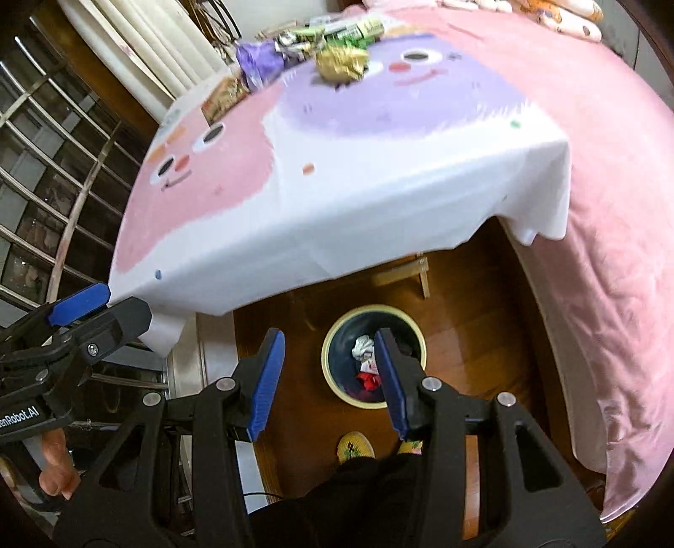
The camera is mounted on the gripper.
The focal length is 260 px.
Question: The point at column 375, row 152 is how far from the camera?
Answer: 9.2 inches

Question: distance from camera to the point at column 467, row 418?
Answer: 2.5 inches

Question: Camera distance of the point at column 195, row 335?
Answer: 25.2 inches

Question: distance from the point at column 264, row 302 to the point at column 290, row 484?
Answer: 28.6 inches

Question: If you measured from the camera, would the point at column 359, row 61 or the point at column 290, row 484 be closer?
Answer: The point at column 359, row 61

